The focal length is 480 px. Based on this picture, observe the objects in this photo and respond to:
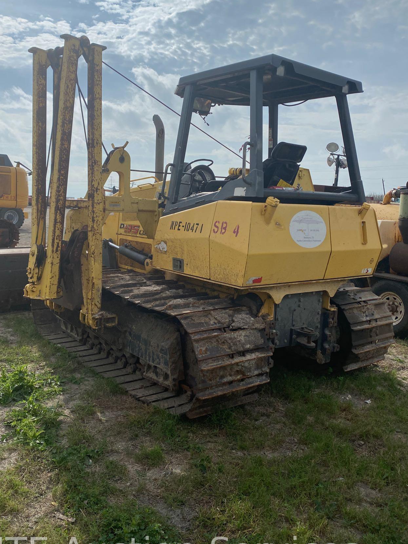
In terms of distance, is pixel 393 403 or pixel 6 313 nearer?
pixel 393 403

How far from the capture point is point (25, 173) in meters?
16.8

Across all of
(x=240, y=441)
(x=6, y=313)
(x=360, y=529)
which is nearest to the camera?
(x=360, y=529)

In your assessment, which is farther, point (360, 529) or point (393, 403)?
point (393, 403)

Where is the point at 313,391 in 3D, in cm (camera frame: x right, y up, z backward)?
(118, -128, -519)

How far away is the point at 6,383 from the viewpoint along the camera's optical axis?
16.0 feet

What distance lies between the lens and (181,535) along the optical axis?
300cm

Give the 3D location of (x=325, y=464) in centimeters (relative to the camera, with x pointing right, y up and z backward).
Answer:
(96, -151, -383)

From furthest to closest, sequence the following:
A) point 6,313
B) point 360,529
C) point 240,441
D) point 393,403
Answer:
1. point 6,313
2. point 393,403
3. point 240,441
4. point 360,529

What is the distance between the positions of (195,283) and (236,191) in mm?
1205

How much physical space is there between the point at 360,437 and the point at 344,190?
2710mm

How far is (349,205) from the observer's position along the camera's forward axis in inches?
204

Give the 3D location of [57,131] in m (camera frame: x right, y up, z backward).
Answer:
(-1.55, 1.48, -4.96)

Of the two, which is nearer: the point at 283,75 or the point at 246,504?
the point at 246,504

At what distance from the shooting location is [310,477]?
141 inches

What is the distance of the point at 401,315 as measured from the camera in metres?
7.57

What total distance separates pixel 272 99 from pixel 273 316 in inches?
106

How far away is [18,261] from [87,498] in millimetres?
5466

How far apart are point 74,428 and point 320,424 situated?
2.22 meters

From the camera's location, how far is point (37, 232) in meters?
5.49

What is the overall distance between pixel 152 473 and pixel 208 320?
131cm

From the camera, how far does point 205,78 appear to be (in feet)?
16.0

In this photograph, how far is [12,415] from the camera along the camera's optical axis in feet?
14.2
